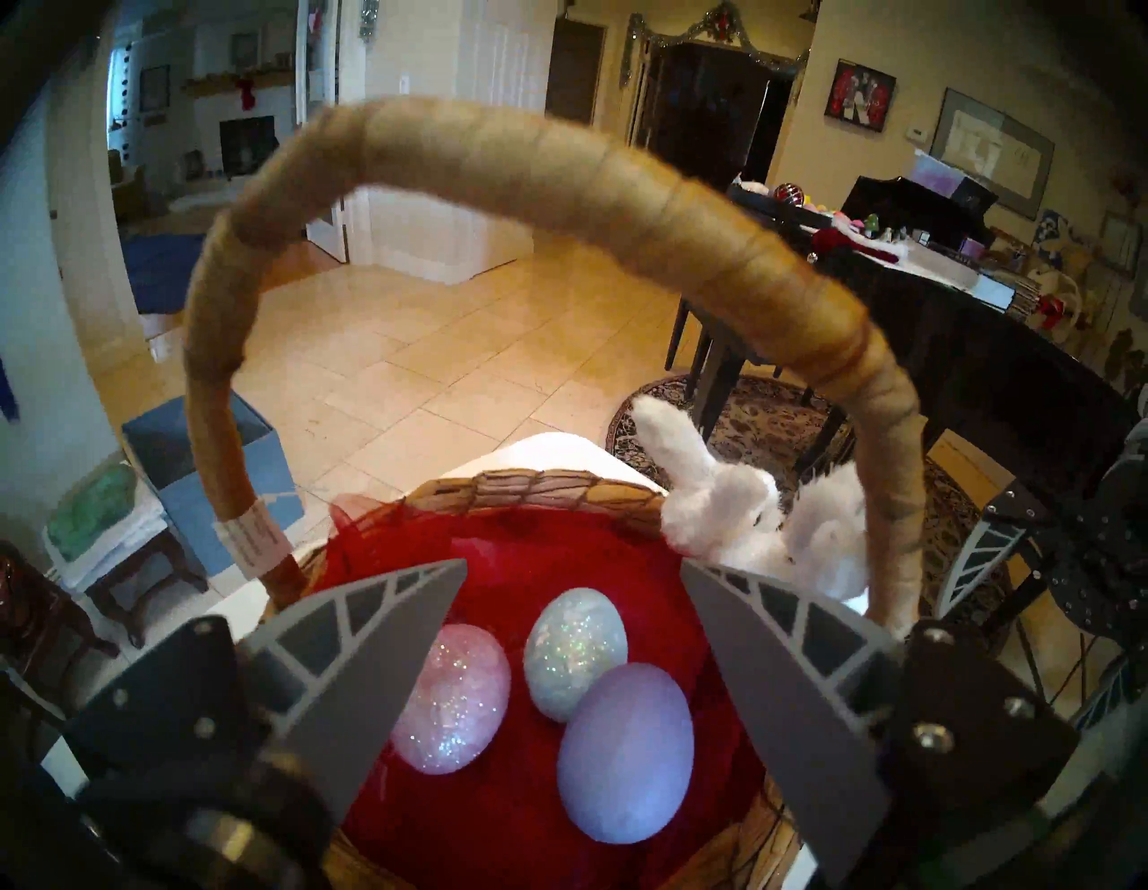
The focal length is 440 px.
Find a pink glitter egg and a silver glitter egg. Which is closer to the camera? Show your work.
Pink glitter egg: at (454, 696), depth ~ 13.1 cm
Silver glitter egg: at (575, 652), depth ~ 15.2 cm
Depths: 13.1 < 15.2
Closer: pink glitter egg
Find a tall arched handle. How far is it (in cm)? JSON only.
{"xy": [560, 161], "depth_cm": 5.3}
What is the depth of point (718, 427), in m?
1.93
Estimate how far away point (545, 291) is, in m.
2.96
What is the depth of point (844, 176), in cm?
217.0
